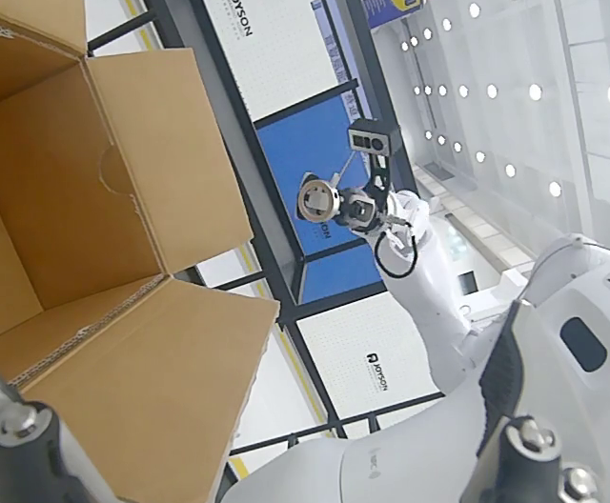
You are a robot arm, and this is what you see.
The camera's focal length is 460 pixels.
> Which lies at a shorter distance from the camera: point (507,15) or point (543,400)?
point (543,400)
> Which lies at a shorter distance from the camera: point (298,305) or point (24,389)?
point (24,389)
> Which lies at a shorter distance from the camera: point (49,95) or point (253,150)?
point (49,95)
